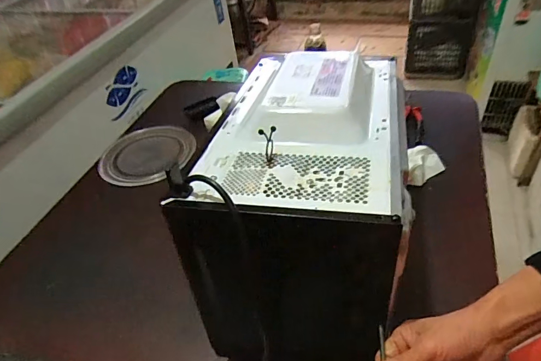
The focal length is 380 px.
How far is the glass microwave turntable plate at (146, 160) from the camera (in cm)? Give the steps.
Endpoints: (98, 172), (195, 140)
True span ≈ 27.3 cm
Apparent span = √((195 - 98)² + (172 - 140)²) = 102 px
Distance from the camera = focal length · true span / apparent span = 380 · 27.3 / 102 = 101.7 cm
